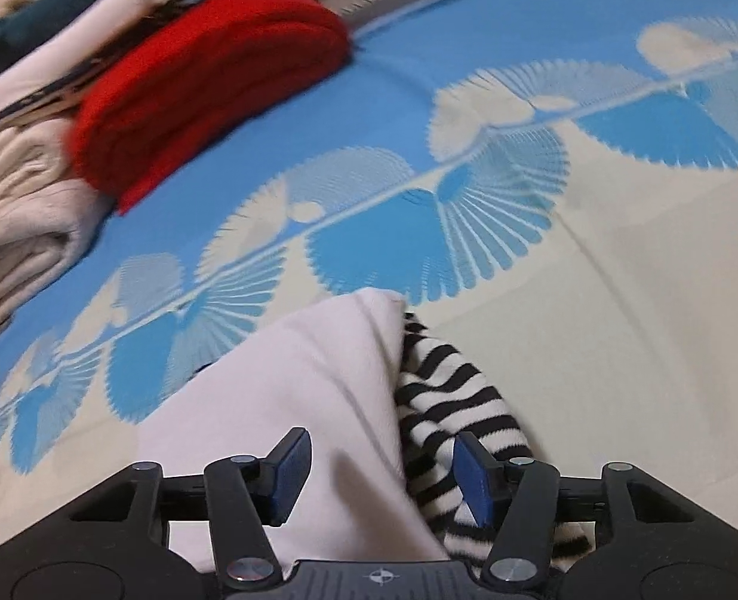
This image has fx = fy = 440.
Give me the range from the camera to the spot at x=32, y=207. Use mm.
745 mm
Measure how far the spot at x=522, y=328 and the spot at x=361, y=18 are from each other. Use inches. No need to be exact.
39 in
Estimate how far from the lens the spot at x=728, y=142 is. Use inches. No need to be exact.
11 in
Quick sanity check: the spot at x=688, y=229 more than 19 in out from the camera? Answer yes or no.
No
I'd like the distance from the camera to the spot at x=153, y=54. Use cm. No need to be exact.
65 cm
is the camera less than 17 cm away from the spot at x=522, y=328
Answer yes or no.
No
